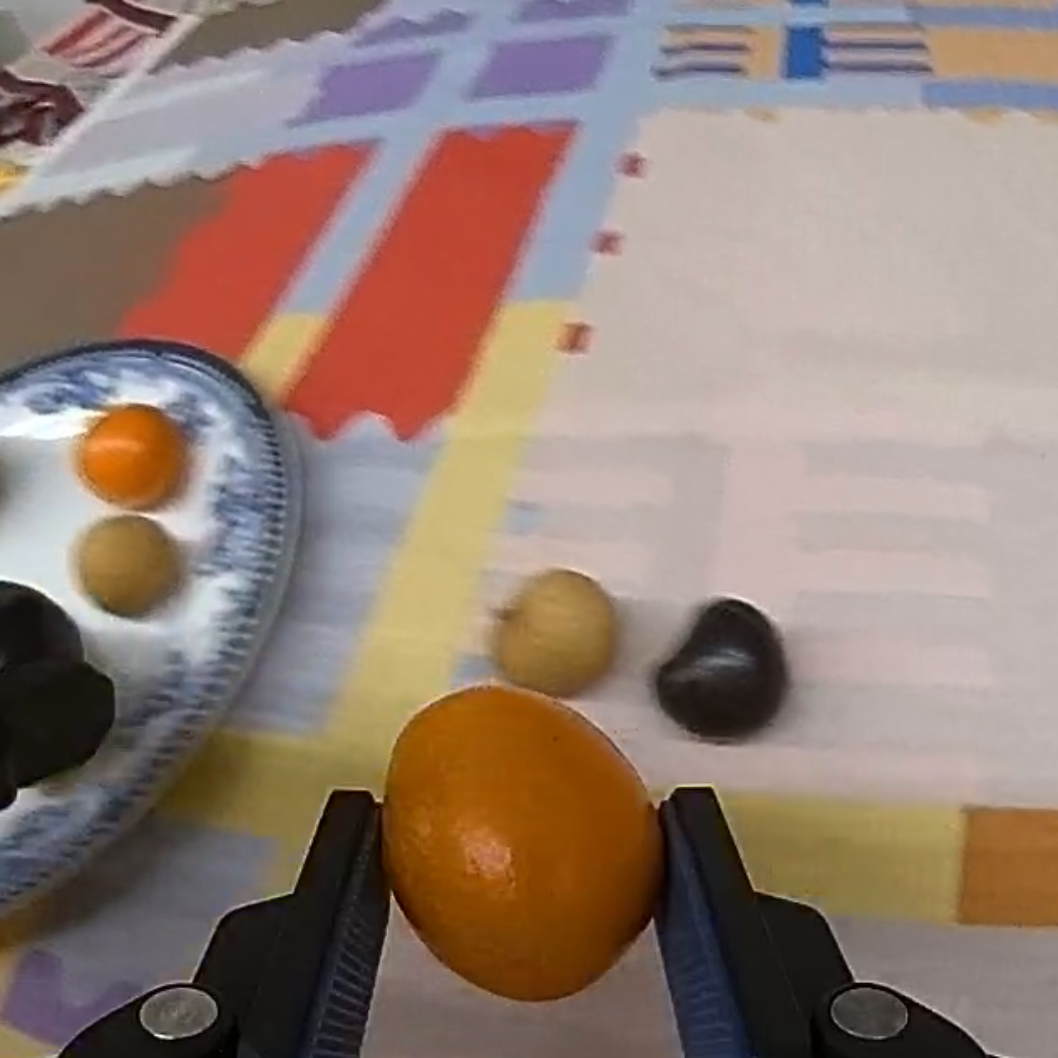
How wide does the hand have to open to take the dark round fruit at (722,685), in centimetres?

About 2.4 centimetres

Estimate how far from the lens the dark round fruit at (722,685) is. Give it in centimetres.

About 19.6 centimetres

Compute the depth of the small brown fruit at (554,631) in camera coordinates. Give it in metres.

About 0.211 metres

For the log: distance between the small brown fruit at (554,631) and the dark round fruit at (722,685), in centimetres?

About 3.6 centimetres

